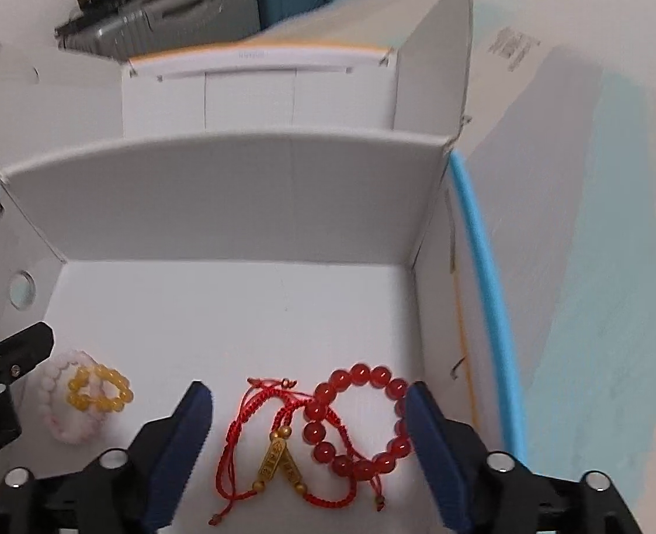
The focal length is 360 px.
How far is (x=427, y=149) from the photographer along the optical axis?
0.196 metres

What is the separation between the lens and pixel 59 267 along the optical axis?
0.279 m

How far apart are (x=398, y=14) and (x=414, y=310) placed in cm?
83.2

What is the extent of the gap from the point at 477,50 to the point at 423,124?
0.598 metres

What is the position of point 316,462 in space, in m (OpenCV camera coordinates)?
(-0.006, 0.119, 0.198)

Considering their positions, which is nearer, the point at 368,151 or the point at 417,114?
the point at 368,151

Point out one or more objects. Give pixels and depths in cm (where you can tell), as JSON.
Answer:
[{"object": "open white cardboard box", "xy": [233, 199], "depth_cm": 23.2}, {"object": "yellow bead bracelet", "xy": [99, 388]}, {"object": "pink bead bracelet", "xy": [55, 410]}, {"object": "red bead bracelet", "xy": [361, 421]}]

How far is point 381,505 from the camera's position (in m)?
0.181

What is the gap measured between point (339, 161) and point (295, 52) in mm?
255

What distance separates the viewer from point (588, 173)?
41.3cm

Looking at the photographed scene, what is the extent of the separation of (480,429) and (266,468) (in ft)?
0.429

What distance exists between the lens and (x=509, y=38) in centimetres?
70.0

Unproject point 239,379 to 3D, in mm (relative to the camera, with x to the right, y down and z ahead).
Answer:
(-59, 75, 229)

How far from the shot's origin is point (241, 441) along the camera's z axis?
0.671 ft

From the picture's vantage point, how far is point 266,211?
241mm

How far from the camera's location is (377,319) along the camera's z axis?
258mm

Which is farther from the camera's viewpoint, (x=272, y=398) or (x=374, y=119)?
(x=374, y=119)

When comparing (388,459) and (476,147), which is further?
(476,147)
